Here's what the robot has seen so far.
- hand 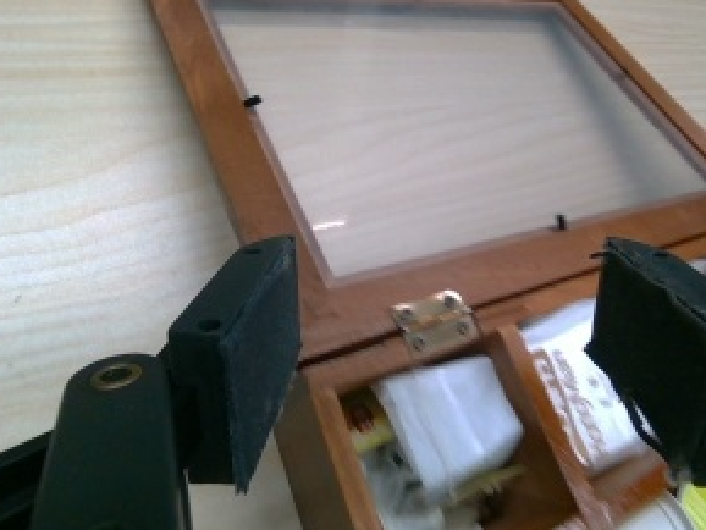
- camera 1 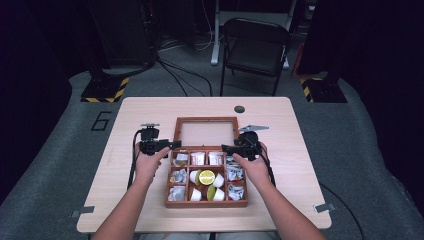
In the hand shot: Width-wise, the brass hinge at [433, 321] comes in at 1.6 cm.
